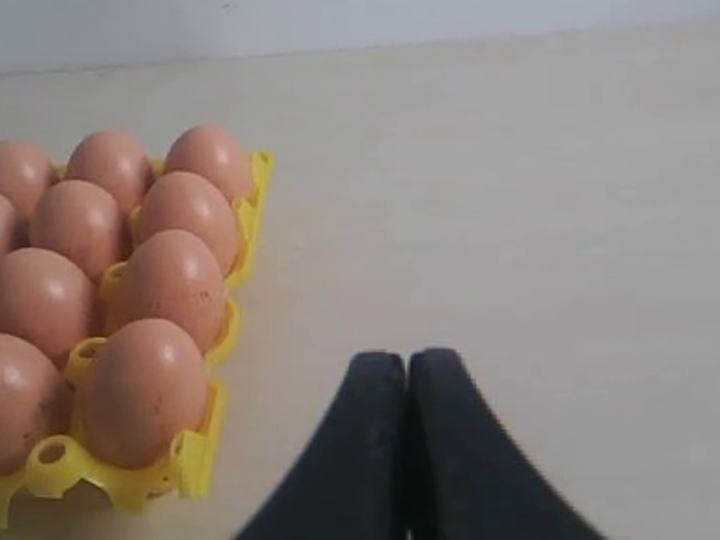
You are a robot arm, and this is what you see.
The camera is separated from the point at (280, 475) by 36.3 cm.
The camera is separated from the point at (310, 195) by 52.4 cm.
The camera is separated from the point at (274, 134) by 58.9 cm.
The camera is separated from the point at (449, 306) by 43.4 cm.
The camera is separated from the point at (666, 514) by 33.2 cm.
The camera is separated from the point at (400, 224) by 49.1 cm.
